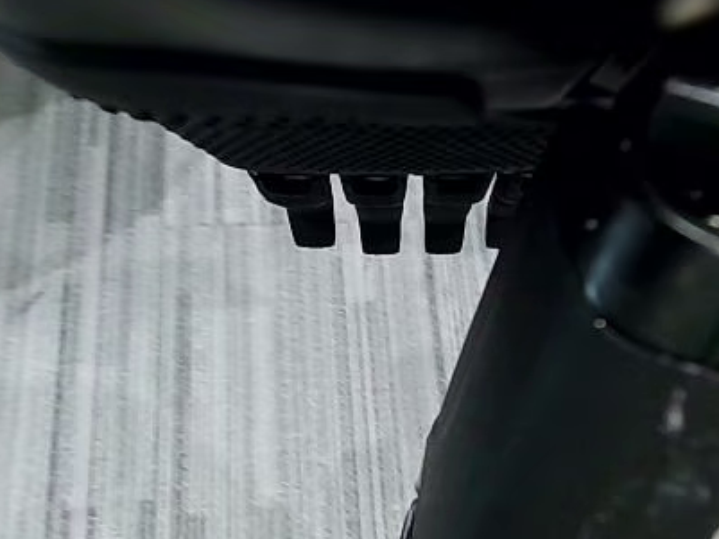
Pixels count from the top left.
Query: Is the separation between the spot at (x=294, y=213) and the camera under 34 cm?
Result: yes
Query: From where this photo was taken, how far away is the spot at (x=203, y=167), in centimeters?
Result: Estimated at 72.8 cm.
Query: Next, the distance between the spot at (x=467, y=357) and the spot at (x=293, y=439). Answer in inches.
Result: My estimate is 22.5 in.
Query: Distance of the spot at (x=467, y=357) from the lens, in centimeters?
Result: About 6.4 cm from the camera.
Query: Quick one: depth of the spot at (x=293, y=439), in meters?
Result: I'd say 0.599 m.
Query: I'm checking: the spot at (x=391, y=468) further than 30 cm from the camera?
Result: yes
